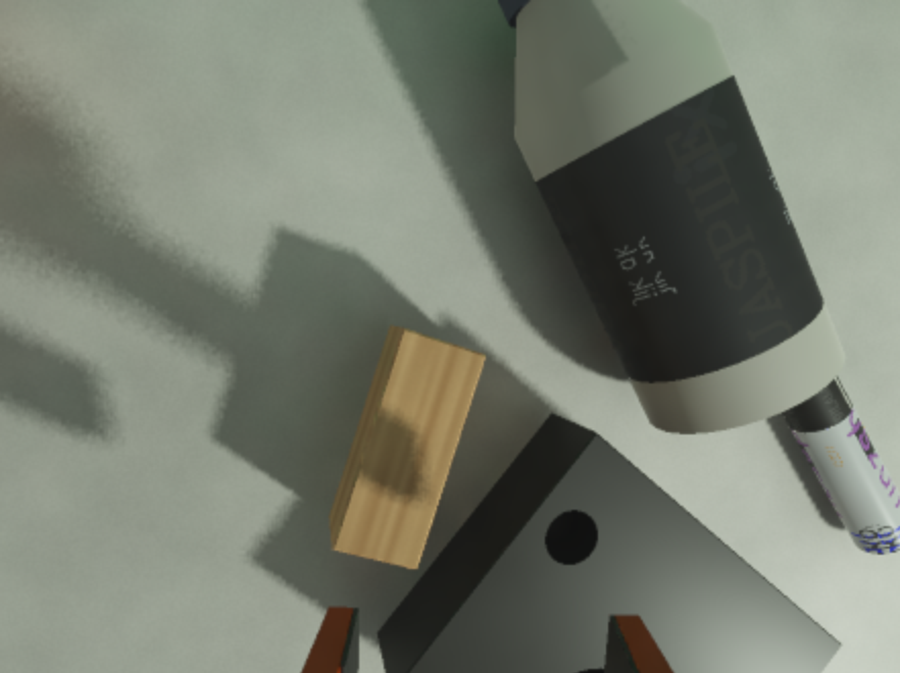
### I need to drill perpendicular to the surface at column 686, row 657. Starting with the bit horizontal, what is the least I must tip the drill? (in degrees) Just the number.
90

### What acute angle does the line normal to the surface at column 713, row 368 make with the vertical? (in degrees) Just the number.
40

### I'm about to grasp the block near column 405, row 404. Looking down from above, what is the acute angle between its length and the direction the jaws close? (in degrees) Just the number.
73

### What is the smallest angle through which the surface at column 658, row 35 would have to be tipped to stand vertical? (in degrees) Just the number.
64

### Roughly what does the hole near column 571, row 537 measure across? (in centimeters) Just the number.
1.4

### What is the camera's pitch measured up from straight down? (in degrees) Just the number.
13

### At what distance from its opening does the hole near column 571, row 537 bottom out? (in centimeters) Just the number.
1.5

